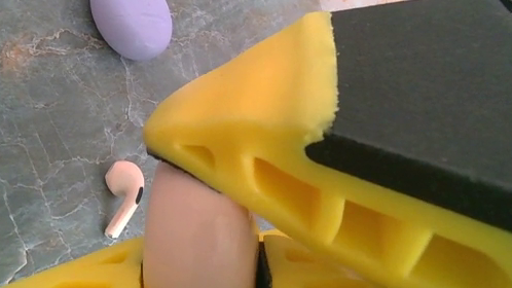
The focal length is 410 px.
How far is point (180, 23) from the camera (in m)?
0.27
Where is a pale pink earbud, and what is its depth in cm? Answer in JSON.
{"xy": [125, 179], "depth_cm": 17.4}
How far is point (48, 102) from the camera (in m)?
0.16
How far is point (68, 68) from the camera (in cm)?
17.7
